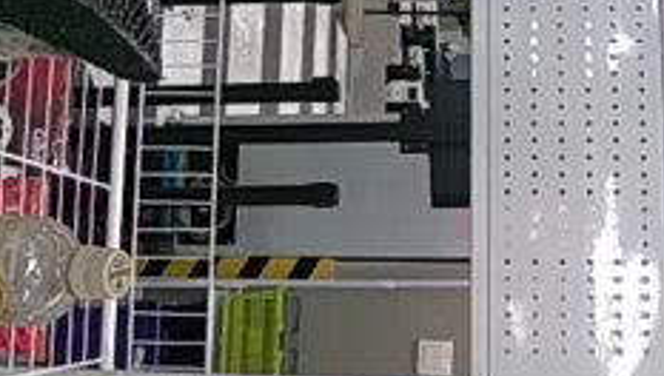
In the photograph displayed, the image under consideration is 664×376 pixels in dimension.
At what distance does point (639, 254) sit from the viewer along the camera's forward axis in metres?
0.52

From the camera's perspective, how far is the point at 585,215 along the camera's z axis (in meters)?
0.54

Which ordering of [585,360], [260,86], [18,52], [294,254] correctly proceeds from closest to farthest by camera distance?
[18,52]
[585,360]
[260,86]
[294,254]

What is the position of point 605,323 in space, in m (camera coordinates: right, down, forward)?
(0.245, 0.121, 0.521)

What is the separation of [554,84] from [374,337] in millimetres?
1738

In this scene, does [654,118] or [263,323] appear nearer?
[654,118]

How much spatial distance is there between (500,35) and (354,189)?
1.78m

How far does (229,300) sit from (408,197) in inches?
29.76

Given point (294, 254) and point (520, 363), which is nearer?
point (520, 363)

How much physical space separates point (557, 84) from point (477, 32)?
0.295ft

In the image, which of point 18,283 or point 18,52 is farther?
point 18,52

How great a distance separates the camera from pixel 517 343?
1.745 feet

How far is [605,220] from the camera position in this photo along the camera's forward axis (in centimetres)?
53.5

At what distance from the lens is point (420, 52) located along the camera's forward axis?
9051 mm

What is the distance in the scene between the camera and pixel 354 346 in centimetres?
219.6

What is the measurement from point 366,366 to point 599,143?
1.77 metres

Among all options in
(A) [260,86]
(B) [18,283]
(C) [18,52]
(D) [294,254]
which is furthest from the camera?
(D) [294,254]

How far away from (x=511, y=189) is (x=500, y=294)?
9.7cm

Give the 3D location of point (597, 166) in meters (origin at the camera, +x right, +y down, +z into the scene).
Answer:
(0.243, -0.020, 0.545)

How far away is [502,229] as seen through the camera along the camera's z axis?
1.799 feet

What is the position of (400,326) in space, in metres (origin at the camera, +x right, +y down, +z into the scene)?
(0.248, 0.494, 2.170)

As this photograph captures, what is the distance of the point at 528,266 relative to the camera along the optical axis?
1.770 ft

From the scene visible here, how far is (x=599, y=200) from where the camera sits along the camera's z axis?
53.9cm
